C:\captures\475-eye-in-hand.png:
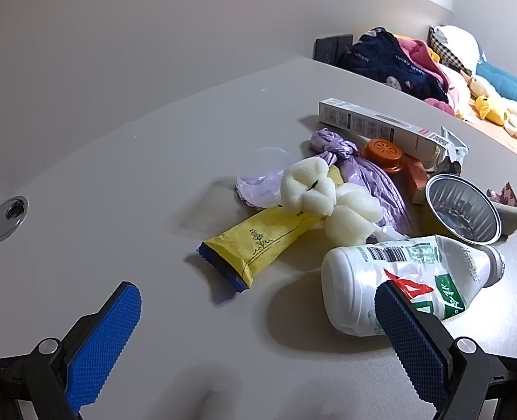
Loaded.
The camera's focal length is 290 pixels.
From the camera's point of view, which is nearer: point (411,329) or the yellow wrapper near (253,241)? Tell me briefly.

point (411,329)

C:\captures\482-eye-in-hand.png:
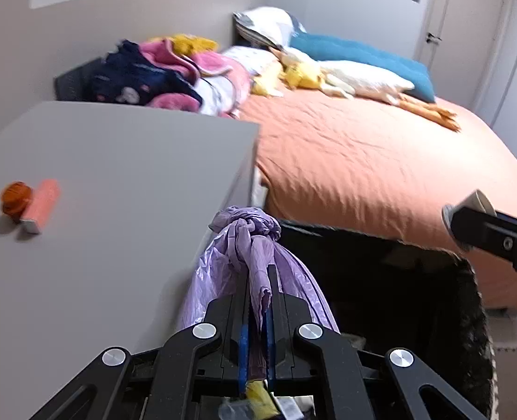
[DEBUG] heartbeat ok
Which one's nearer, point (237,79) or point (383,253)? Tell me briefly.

I'd say point (383,253).

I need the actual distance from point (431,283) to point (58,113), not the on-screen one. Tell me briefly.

approx 28.9 in

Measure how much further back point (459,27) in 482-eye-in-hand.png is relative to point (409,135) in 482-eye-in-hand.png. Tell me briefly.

Close to 32.6 in.

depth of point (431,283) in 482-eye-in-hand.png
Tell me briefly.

Maybe 15.9 in.

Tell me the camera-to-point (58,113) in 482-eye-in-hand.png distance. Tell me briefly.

Around 16.9 in.

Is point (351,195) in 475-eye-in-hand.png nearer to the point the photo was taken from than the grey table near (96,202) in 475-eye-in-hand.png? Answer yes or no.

yes

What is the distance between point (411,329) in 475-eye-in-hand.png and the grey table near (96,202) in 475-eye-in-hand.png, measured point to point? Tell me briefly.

I'd say 10.4 in.

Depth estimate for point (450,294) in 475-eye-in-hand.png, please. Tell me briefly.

It's 6.0 in away.

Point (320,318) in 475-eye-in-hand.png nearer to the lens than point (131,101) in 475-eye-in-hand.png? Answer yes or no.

yes

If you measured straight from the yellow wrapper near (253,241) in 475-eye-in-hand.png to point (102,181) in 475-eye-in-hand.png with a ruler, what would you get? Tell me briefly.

Just about 7.0 in.

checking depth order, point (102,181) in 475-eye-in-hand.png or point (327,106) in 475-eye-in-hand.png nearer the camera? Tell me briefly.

Point (102,181) in 475-eye-in-hand.png is closest.

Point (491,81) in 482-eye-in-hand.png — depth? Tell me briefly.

About 84.1 in from the camera.

